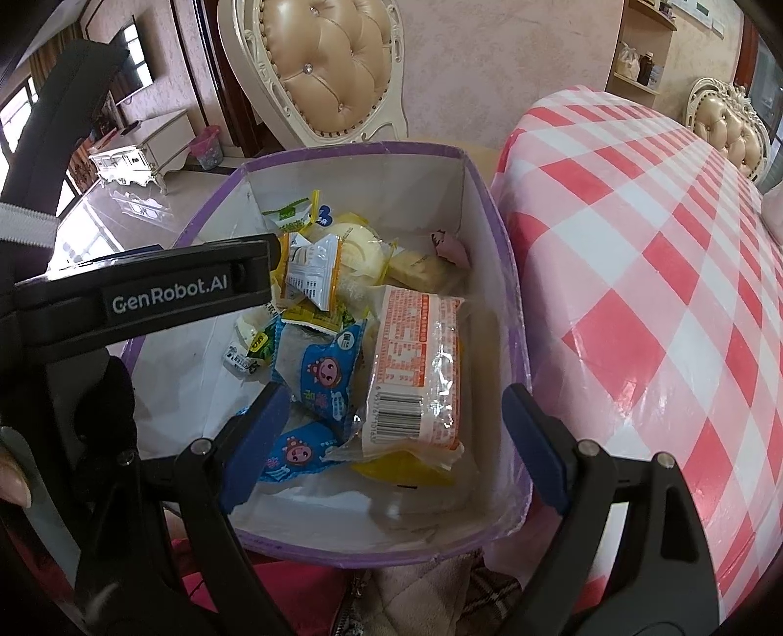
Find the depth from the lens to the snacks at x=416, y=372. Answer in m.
0.165 metres
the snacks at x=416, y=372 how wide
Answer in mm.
50 millimetres
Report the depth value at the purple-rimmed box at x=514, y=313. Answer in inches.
6.3 inches
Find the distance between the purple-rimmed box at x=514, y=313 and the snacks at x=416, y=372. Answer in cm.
6.4 centimetres
